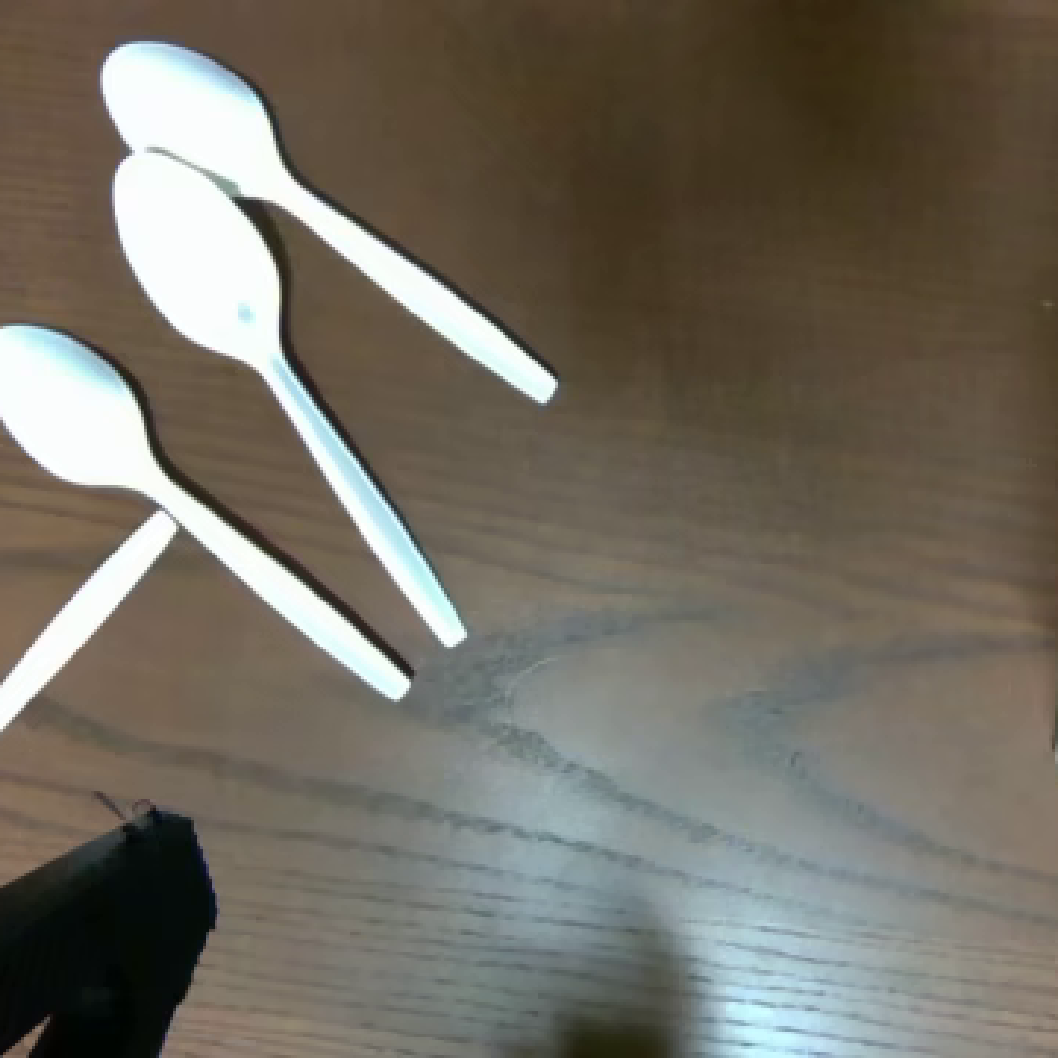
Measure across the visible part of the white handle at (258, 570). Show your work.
True span ≈ 9.8 cm
Endpoints: (156, 485), (404, 692)
Span in pixels = √((404 - 156)² + (692 - 485)²) = 323 px
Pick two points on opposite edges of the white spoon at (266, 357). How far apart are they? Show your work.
True span ≈ 17.3 cm
Endpoints: (131, 155), (455, 642)
Span in pixels = √((455 - 131)² + (642 - 155)²) = 585 px
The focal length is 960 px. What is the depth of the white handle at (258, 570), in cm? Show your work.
Depth = focal length × true span / span in pixels = 960 × 9.8 / 323 = 29.1 cm
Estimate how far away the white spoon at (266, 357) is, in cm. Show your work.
Depth = focal length × true span / span in pixels = 960 × 17.3 / 585 = 28.4 cm
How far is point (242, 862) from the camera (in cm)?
29.9
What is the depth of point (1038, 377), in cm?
28.1
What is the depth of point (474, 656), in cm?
29.2
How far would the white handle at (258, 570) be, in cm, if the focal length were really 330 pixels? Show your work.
Depth = focal length × true span / span in pixels = 330 × 9.8 / 323 = 10.0 cm
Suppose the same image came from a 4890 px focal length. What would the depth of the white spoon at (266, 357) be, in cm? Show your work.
Depth = focal length × true span / span in pixels = 4890 × 17.3 / 585 = 144.6 cm
